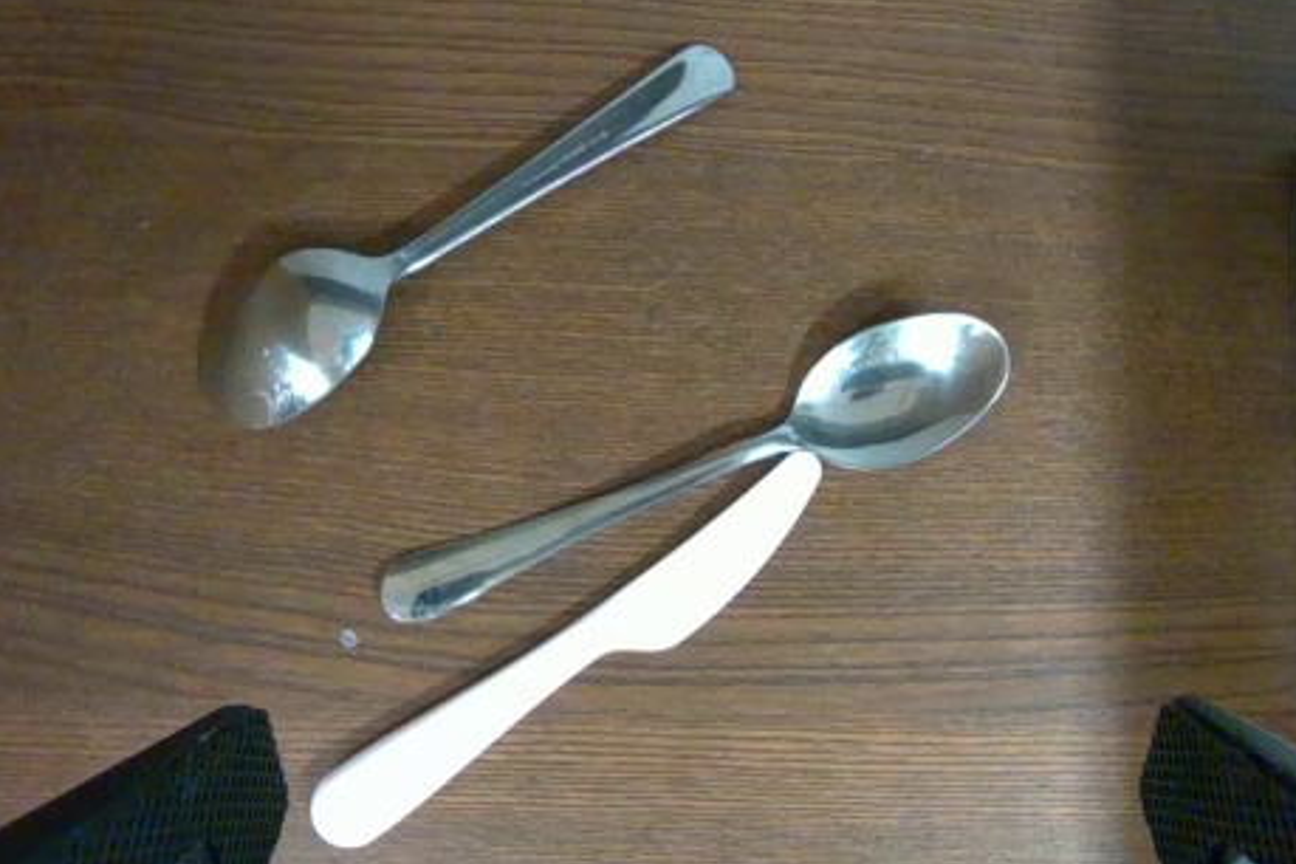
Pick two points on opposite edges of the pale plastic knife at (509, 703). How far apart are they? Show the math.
Physical size: about 17.3 cm
Edge pixels: (319, 834), (813, 495)
Size in pixels = sqrt((813 - 319)^2 + (834 - 495)^2) = 599 px
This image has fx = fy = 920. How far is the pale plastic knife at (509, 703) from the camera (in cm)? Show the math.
Distance = focal length * physical size / size in pixels = 920 * 17.3 / 599 = 26.6 cm
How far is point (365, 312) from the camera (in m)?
0.271
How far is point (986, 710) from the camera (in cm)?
27.3
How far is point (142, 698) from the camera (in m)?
0.265
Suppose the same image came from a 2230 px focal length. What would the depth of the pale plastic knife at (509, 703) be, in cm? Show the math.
Distance = focal length * physical size / size in pixels = 2230 * 17.3 / 599 = 64.4 cm
